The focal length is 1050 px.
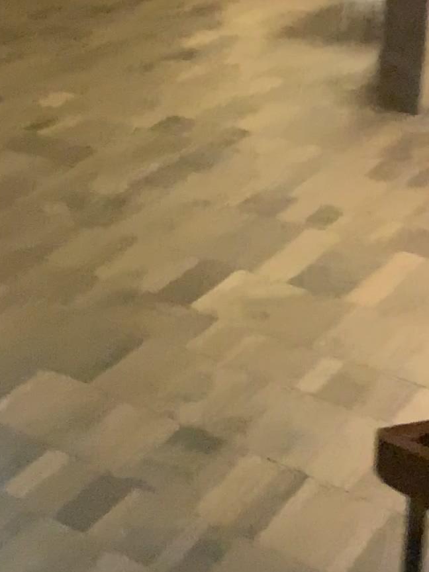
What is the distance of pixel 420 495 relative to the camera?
85.8 inches

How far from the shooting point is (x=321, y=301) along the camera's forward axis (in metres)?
4.91

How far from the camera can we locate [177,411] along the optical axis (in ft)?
13.8

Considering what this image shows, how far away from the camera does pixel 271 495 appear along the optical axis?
12.3 ft

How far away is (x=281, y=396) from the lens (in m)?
4.28

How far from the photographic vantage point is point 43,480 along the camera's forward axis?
12.6 ft

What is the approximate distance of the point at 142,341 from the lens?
183 inches

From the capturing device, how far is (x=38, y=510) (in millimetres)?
3689
